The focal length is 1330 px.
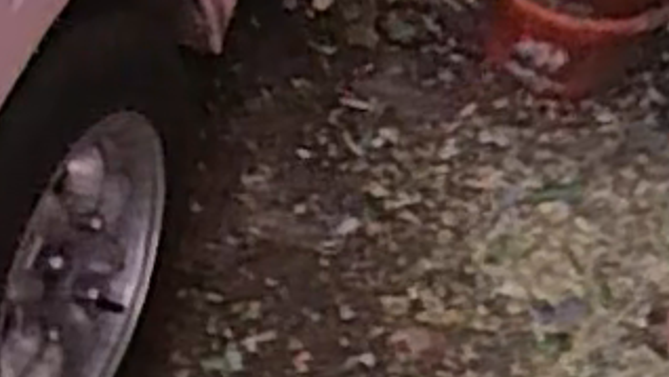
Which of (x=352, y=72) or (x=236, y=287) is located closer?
(x=236, y=287)

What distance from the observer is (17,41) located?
955 millimetres

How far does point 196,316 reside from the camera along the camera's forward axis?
1531 millimetres

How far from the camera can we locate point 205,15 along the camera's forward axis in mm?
1283

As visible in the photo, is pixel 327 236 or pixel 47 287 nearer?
pixel 47 287

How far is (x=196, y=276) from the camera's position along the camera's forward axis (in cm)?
156.7

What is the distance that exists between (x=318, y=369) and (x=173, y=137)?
1.219 ft

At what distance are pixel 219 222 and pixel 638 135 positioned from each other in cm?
54.2

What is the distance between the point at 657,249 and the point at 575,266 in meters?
0.102

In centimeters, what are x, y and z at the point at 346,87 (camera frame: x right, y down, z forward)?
(1.5, -13.1, 173.9)

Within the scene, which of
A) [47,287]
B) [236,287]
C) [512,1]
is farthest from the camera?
[512,1]

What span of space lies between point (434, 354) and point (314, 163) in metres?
0.290

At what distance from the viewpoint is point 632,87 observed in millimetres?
1760

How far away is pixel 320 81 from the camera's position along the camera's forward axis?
69.50 inches

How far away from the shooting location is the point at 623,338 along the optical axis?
1.552m

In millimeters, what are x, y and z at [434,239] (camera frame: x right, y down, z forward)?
(116, 59, 1604)

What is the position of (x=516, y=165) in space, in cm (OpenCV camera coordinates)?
(22.0, -2.9, 167.3)

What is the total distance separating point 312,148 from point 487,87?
0.241 m

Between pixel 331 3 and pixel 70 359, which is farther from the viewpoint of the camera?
pixel 331 3

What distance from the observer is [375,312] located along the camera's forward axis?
1.543 m

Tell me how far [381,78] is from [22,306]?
73.2 cm

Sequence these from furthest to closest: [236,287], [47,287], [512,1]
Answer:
[512,1] → [236,287] → [47,287]

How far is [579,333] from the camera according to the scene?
154.8 cm
